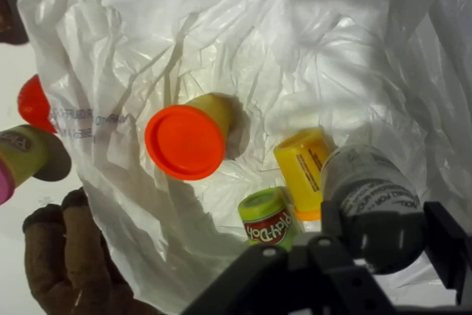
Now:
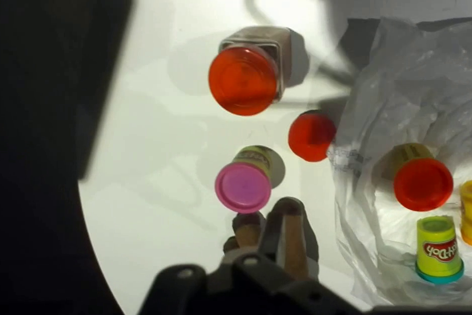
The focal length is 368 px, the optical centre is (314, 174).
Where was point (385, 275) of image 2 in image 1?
[191, 269]
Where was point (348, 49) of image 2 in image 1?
out of view
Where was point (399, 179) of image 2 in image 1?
[152, 139]
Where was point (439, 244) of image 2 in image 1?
[257, 222]
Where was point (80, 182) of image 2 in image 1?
out of view
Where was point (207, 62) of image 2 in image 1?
out of view
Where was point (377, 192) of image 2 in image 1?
hidden
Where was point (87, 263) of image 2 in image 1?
hidden
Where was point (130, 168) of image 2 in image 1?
out of view
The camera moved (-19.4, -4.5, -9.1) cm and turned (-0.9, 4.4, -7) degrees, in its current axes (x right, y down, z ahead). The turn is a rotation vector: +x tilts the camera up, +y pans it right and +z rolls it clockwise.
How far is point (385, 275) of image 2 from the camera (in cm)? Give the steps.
Same point in image 1: (191, 269)
Lens distortion: small
With the camera's turn undone = (191, 269) rotated by (0.9, -4.4, 7) degrees = (149, 248)
Parallax in x = 149 - 385 = -236 px
Pixels from centre = 149 - 314 = -165 px
Depth = (focal length · move right - pixels from centre · move ahead) / parallax = (368 · (-19.4) - (-165) · (-9.1)) / (-236) = (-7139.2 - 1501.5) / (-236) = -8640.7 / (-236) = 36.6 cm
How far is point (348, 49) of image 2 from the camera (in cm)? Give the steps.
Same point in image 1: out of view, so can't triangulate
Depth by eye ≈ 32.4 cm
